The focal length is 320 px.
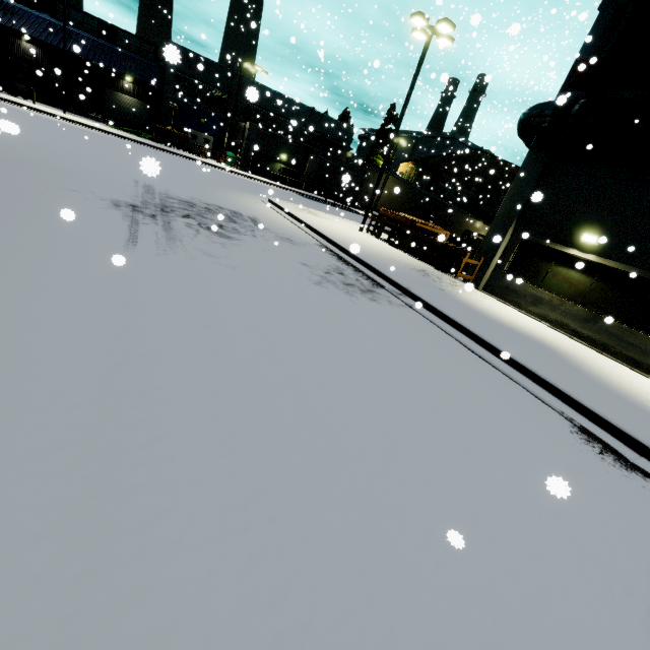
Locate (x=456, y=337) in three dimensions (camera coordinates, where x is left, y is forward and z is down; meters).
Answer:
(-2.97, 7.33, 0.29)

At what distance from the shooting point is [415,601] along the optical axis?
2.12 metres

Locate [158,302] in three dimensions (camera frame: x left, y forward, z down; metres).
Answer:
(2.36, 4.61, -0.32)

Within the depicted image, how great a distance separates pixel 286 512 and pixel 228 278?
477 centimetres

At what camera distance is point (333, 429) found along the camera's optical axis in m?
3.37

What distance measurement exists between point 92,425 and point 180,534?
1.16m

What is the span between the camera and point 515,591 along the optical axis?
95.0 inches

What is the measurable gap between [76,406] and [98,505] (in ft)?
3.12

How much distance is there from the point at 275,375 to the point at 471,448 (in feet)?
8.12

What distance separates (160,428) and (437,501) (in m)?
2.51

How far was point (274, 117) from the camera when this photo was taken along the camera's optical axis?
43.1 metres

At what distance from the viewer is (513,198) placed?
1316 centimetres

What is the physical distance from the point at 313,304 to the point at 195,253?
9.36 ft

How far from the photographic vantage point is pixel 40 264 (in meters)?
4.49

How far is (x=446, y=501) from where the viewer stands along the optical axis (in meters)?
2.99

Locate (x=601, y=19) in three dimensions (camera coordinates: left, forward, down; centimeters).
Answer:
(-937, 1101, -1034)

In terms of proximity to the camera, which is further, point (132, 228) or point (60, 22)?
point (60, 22)

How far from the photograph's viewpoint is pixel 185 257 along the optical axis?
6602 mm

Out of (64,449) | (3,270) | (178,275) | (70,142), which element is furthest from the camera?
(70,142)

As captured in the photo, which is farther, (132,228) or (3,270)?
(132,228)

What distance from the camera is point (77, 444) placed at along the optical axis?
2.36 meters

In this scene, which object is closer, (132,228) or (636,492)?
(636,492)

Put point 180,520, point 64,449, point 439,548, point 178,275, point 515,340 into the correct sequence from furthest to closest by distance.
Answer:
point 515,340
point 178,275
point 439,548
point 64,449
point 180,520
